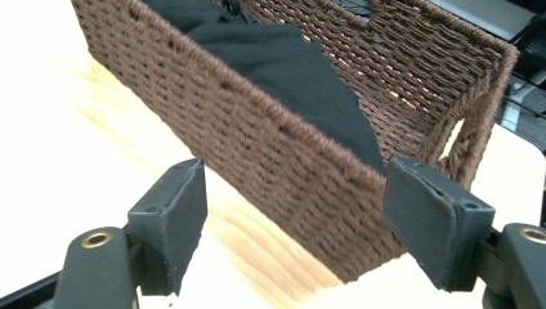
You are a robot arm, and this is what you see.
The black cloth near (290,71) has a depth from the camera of 288 mm.
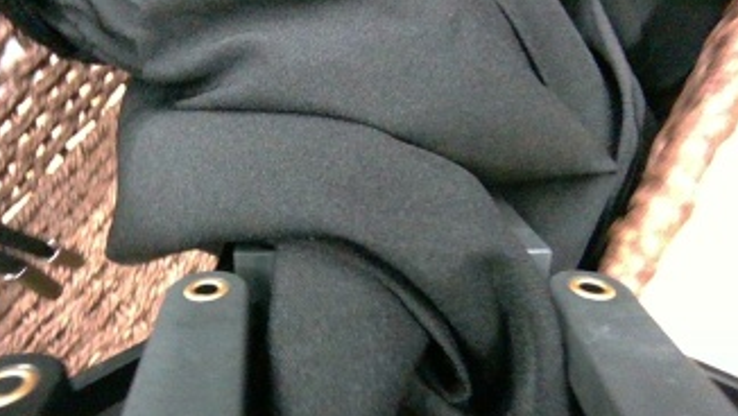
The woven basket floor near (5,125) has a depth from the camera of 225 mm.
